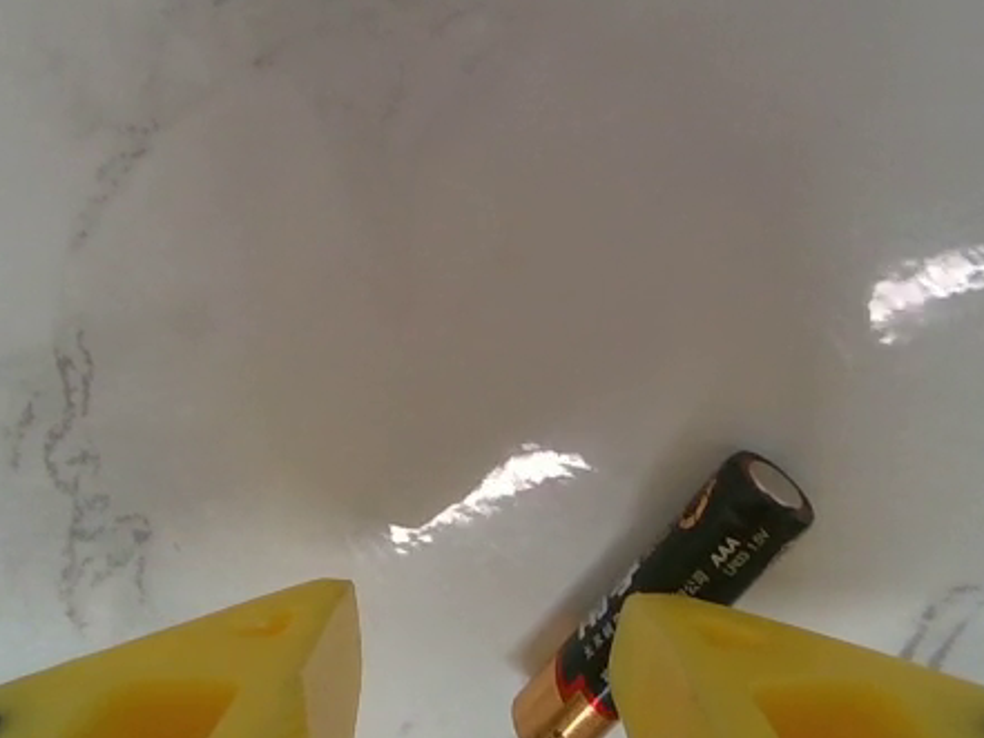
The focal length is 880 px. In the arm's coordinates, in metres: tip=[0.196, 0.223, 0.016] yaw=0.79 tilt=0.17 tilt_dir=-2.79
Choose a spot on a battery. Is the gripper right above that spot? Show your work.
Battery: pixel (750, 511)
Going straight down, the gripper lands at: (513, 573)
Gap right in the picture ≈ 0.024 m
Gap up in the picture ≈ 0.015 m
Picture right, in the arm's axes = (cos(yaw), sin(yaw)) = (cos(0.79), sin(0.79)) = (0.704, 0.710)
Picture up, in the arm's axes = (-sin(yaw), cos(yaw)) = (-0.710, 0.704)
Move = gap right × picture right + gap up × picture up = 0.024 × (0.704, 0.710) + 0.015 × (-0.710, 0.704) = (0.006, 0.028) m
New position = tip + move = (0.196, 0.223) + (0.006, 0.028) = (0.202, 0.251) m
Distance to move = √(0.006² + 0.028²) = 0.029 m
Lined up (within 0.02 m)? 0.029 ≥ 0.02, so no
